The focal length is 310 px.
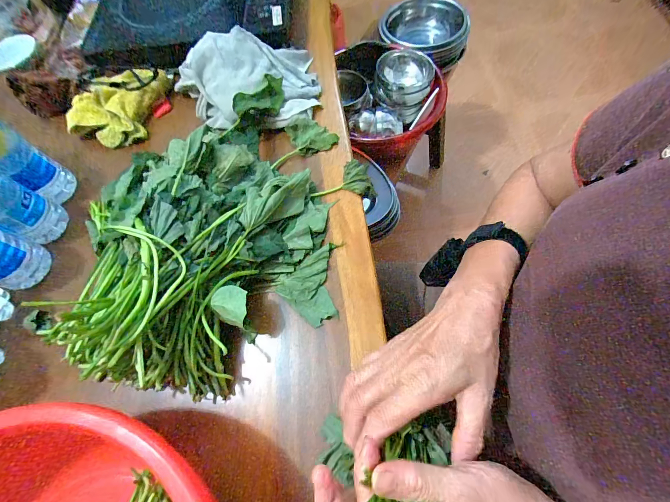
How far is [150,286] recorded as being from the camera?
280 mm

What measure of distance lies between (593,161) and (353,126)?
0.498 metres

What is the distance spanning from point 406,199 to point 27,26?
1.122m

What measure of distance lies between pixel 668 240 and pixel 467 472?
185 millimetres

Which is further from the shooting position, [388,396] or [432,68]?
[432,68]

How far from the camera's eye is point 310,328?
0.352 m

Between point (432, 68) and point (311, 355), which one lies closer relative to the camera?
point (311, 355)

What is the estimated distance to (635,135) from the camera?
0.219 meters

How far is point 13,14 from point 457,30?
3.032ft

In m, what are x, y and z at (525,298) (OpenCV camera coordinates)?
(0.159, 0.040, 0.261)

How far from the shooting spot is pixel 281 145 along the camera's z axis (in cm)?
47.9

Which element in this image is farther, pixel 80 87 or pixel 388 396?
pixel 80 87

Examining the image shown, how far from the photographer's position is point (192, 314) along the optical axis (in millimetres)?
318

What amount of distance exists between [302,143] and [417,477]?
0.410 m

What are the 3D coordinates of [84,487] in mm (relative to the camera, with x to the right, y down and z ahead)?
(-251, 237, 313)

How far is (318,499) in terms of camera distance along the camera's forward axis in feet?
0.693

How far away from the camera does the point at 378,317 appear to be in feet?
1.169

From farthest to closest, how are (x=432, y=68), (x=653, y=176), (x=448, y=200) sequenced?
1. (x=448, y=200)
2. (x=432, y=68)
3. (x=653, y=176)

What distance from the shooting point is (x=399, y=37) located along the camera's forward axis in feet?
2.883

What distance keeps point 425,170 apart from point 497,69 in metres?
0.673

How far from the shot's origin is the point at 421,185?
127.6 cm

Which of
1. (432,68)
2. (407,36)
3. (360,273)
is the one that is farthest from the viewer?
(407,36)

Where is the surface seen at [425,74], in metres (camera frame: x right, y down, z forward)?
(0.204, -0.398, 0.703)
